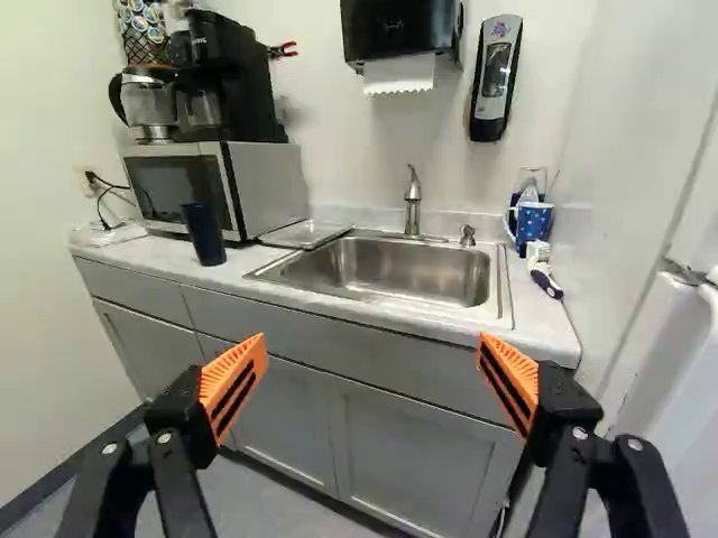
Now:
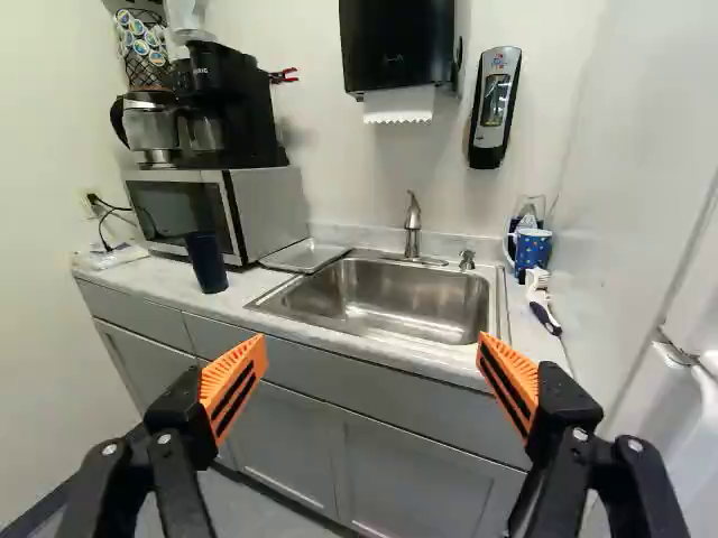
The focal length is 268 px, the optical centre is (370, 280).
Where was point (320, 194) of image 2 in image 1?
[319, 174]
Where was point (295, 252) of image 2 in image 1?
[295, 232]
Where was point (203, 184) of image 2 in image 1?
[201, 156]
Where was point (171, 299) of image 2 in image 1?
[169, 272]
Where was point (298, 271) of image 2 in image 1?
[297, 247]
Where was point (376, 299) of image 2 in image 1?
[376, 279]
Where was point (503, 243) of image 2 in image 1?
[503, 219]
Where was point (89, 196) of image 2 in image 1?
[87, 174]
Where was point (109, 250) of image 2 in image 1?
[107, 229]
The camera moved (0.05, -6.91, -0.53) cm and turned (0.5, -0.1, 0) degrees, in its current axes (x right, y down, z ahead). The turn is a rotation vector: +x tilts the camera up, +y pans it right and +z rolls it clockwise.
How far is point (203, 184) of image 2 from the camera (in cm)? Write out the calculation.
Match in image 1: (201, 156)
Lens distortion: small
Corrected for the turn = (201, 156) rotated by (-0.5, 0.1, 0) degrees = (202, 159)
Shift in y = 159 − 184 = -25 px
Pixels from centre = 159 − 280 = -121 px
Depth = (focal length × move down − pixels from centre × move ahead) ÷ shift = (268 × (-6.91) − (-121) × (-0.53)) ÷ (-25) = (-1851.88 − 64.13) ÷ (-25) = -1916.01 ÷ (-25) = 76.6 cm
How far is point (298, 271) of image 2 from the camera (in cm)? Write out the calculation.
Match in image 1: (297, 247)
Lens distortion: small
Corrected for the turn = (297, 247) rotated by (-0.5, 0.1, 0) degrees = (298, 249)
Shift in y = 249 − 271 = -22 px
Pixels from centre = 249 − 280 = -31 px
Depth = (focal length × move down − pixels from centre × move ahead) ÷ shift = (268 × (-6.91) − (-31) × (-0.53)) ÷ (-22) = (-1851.88 − 16.43) ÷ (-22) = -1868.31 ÷ (-22) = 84.9 cm
